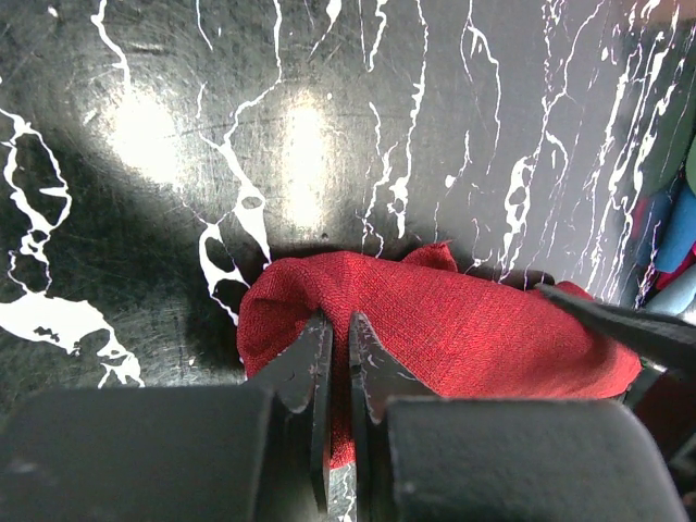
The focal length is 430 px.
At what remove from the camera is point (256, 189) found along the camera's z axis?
136 millimetres

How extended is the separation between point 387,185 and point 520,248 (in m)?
0.123

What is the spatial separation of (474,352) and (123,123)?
149mm

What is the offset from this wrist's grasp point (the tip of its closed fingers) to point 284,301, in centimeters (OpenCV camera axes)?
(-2.0, -0.7, -0.6)

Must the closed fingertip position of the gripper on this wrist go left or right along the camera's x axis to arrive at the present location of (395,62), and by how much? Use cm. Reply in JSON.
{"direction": "right", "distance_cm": 1.8}

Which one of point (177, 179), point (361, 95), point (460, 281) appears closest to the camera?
point (177, 179)

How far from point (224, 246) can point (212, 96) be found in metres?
0.045

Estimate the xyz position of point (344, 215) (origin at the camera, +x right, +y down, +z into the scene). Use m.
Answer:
(-0.002, -0.019, 0.162)

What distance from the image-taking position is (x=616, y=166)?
0.986ft

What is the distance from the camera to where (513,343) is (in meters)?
0.194

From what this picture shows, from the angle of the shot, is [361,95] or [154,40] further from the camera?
[361,95]

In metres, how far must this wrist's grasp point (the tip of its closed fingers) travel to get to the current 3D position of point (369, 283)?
0.017

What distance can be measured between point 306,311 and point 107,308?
60 millimetres

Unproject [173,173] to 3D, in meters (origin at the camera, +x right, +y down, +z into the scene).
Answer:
(-0.049, -0.026, 0.119)

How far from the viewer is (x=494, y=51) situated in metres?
0.182

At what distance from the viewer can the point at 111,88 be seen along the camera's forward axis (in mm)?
103

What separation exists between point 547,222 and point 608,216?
9.6 cm

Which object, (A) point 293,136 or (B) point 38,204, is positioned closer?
(B) point 38,204

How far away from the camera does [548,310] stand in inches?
8.61

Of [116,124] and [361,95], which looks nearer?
[116,124]

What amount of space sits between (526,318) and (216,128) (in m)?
0.161

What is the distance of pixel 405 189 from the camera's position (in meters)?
0.177

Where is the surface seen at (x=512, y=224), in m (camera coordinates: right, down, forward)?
(0.092, -0.023, 0.240)

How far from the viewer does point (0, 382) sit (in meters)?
0.110

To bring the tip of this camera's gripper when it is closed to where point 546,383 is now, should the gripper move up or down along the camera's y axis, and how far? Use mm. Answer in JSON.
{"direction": "down", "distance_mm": 42}

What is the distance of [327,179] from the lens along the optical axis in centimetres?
15.1

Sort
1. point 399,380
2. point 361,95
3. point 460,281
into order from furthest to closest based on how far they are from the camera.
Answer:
point 460,281
point 361,95
point 399,380
